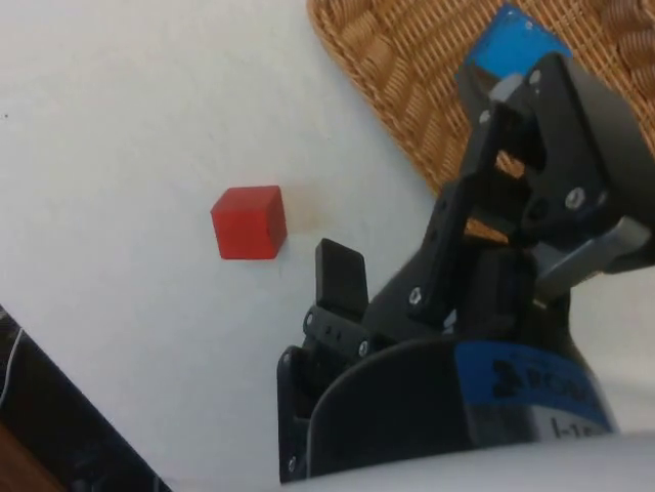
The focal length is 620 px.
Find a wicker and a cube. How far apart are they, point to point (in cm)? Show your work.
Wicker: pixel (401, 50), depth ≈ 46.7 cm
Cube: pixel (249, 220), depth ≈ 51.8 cm
Offset across the image ≈ 17.3 cm
Depth offset = 51.8 − 46.7 = 5.1 cm
Straight-line distance = √(offset across the image² + depth offset²) = √(17.3² + 5.1²) = 18.0 cm
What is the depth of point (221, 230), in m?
0.528
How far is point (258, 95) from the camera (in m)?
0.517
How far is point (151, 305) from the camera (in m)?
0.646
